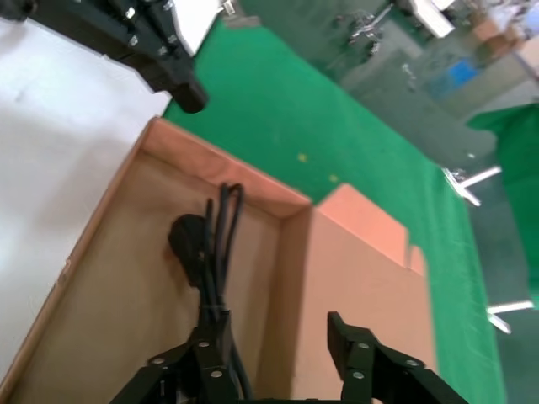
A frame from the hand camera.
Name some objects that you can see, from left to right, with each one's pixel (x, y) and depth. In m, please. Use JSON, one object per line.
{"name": "cardboard box", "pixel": [121, 299], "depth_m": 0.264}
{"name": "black power cable", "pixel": [189, 236], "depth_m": 0.283}
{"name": "green cloth", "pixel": [268, 108], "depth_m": 0.474}
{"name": "cardboard box", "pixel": [486, 29], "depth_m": 4.092}
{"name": "green cloth", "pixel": [516, 129], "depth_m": 2.113}

